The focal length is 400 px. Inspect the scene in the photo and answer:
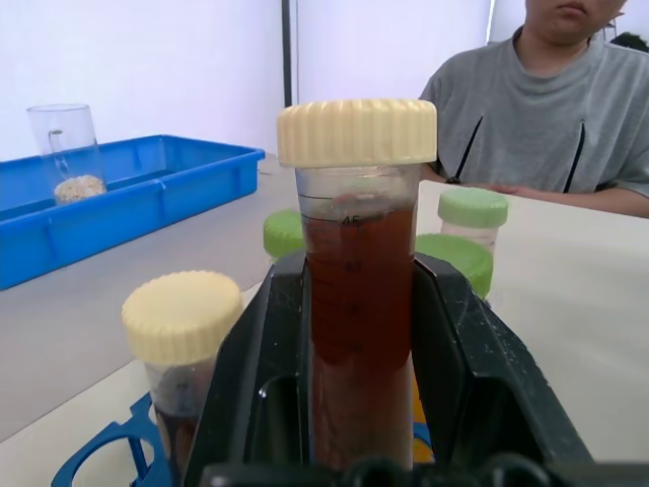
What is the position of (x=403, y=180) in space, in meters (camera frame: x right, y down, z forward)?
(0.015, -0.012, 0.075)

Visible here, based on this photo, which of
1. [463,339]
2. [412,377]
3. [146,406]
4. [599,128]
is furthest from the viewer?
[599,128]

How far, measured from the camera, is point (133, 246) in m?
0.40

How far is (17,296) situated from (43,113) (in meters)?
0.22

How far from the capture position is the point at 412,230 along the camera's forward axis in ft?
0.27

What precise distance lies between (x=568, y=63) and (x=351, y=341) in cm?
92.8

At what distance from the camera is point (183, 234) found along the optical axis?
43.1cm

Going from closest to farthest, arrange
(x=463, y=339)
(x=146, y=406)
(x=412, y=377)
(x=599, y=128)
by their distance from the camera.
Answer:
(x=463, y=339)
(x=412, y=377)
(x=146, y=406)
(x=599, y=128)

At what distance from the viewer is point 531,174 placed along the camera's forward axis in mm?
823

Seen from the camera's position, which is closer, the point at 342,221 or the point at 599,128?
the point at 342,221

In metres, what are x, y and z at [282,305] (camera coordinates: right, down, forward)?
(-0.007, 0.011, 0.071)

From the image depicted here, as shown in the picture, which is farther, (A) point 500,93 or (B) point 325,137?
(A) point 500,93

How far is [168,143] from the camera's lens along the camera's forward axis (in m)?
0.65

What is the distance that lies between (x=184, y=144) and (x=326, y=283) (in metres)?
0.61

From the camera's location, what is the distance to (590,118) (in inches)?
30.03

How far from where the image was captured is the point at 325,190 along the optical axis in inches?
2.95

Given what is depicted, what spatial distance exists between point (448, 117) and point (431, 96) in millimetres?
66

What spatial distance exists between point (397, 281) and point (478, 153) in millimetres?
887

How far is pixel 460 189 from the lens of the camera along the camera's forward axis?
210 millimetres

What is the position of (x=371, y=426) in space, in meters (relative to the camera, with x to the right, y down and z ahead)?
(0.011, 0.042, 0.091)

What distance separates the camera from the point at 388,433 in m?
0.09

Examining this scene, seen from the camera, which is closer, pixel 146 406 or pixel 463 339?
pixel 463 339

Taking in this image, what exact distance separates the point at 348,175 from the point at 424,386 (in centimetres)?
4.4
